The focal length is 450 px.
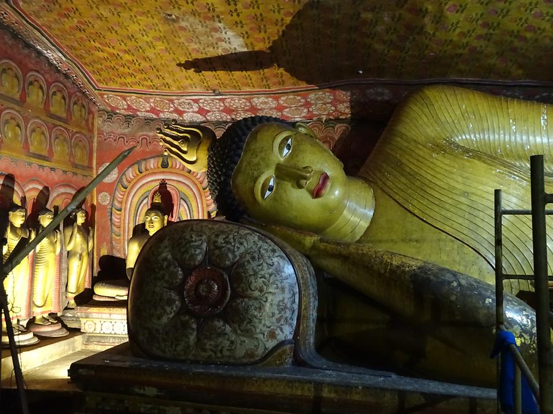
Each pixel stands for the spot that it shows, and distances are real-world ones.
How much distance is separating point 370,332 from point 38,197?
142 inches

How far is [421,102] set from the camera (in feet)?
9.43

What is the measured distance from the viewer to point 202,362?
196 cm

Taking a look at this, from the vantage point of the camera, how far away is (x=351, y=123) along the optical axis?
4266mm

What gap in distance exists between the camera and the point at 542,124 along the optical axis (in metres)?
2.68

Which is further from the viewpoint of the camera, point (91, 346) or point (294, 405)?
point (91, 346)

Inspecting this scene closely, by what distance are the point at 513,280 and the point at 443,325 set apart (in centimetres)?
80

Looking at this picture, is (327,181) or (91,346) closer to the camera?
(327,181)

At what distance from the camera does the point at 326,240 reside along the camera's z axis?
232 cm

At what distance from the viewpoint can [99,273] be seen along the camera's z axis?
4961mm

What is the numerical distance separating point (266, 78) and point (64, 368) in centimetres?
308

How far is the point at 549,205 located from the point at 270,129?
156 centimetres

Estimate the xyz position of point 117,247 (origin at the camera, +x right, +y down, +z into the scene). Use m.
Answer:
(-1.77, 0.45, 4.97)

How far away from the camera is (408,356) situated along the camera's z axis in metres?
2.07

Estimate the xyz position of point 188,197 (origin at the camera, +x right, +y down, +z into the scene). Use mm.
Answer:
(-963, -101, 4871)

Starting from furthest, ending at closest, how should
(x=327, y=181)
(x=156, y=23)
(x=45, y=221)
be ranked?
(x=45, y=221), (x=156, y=23), (x=327, y=181)

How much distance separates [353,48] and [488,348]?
98.6 inches

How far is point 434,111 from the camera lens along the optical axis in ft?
9.22

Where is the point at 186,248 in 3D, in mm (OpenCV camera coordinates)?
(-414, 190, 2053)

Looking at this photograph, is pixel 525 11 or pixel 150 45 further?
pixel 150 45

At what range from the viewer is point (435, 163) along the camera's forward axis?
2.67 metres

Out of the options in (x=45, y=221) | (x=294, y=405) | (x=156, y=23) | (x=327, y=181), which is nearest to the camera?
(x=294, y=405)

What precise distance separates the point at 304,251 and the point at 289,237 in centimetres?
12
